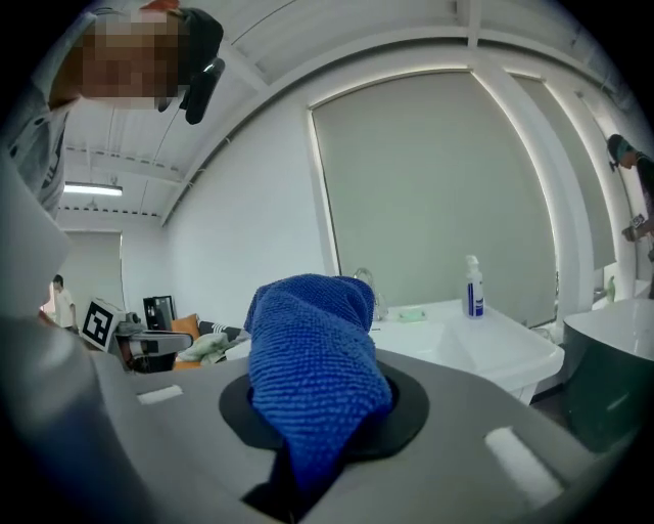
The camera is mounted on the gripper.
**Question:** How far away does pixel x=337, y=385 sit from the point where this was shot?
**Answer:** About 41 mm

**Question:** How far is the cloth seen at x=312, y=358 from where the picture was taken?
**Answer:** About 46 mm

**Question:** How far is pixel x=274, y=180 from me, looking through this camera?
**Answer:** About 1038 mm

**Question:** Estimate the distance between the camera and pixel x=208, y=183.
**Answer:** About 1501 mm

**Question:** How far apart are pixel x=423, y=278 and the cloth seen at x=312, y=358 in real space, point to point?
**Answer:** About 948 mm

**Question:** Measure the straight-line distance from pixel x=337, y=385 to pixel x=412, y=280.
**Answer:** About 938 mm

**Question:** Camera-to-pixel x=423, y=221 range?
**Answer:** About 790 mm

